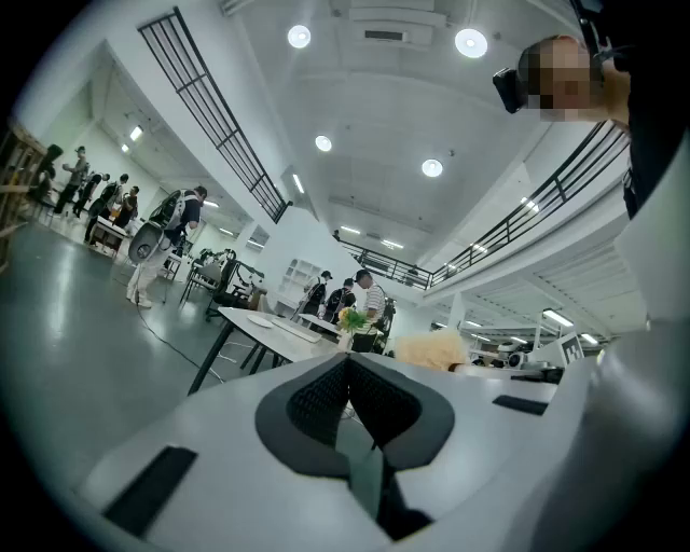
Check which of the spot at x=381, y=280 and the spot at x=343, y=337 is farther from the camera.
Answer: The spot at x=381, y=280.
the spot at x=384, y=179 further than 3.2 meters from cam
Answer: Yes.
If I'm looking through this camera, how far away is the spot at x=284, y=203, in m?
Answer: 5.24 meters.
